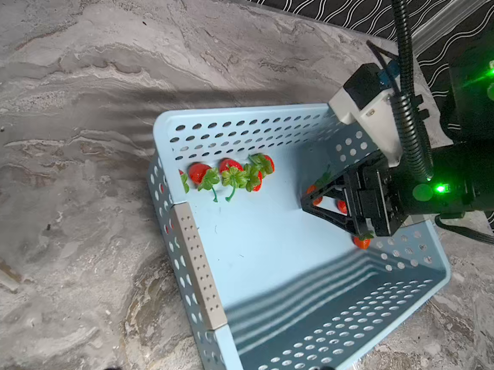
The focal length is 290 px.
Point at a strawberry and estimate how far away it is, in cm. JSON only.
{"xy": [234, 176], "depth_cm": 30.1}
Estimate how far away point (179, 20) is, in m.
0.35
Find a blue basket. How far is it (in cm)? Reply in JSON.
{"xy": [294, 300], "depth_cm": 31.7}
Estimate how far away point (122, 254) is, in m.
0.25
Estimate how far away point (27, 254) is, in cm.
21.6
